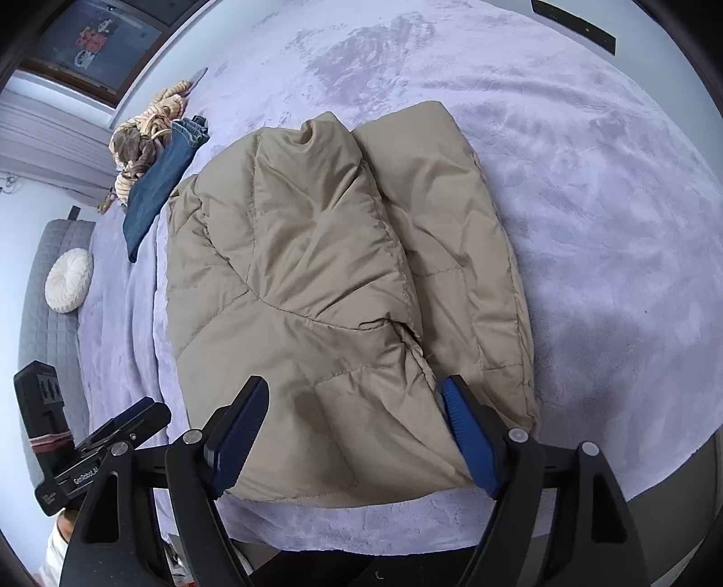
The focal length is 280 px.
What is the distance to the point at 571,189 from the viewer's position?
0.536ft

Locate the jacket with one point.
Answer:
[326,252]

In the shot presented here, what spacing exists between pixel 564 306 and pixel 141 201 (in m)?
0.99

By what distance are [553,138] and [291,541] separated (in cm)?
50.8

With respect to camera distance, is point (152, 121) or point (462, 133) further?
point (152, 121)

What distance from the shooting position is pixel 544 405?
155mm

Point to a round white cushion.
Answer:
(68, 280)

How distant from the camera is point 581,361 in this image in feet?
0.48

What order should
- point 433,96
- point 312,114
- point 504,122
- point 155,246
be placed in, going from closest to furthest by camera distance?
1. point 504,122
2. point 433,96
3. point 312,114
4. point 155,246

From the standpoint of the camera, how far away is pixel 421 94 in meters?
0.26

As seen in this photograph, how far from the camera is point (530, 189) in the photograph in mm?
185

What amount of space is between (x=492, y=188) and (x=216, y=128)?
68.1 cm

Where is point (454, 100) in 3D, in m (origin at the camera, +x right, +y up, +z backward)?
(0.114, 0.234, -0.237)

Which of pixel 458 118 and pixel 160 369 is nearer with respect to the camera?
pixel 458 118

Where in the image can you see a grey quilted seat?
(45, 325)

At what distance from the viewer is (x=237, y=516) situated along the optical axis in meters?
0.27

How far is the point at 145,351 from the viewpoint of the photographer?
479 mm

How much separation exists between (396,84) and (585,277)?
332 millimetres

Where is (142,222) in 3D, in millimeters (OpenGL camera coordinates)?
(-623, 246, -608)

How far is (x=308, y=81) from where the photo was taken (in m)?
0.38
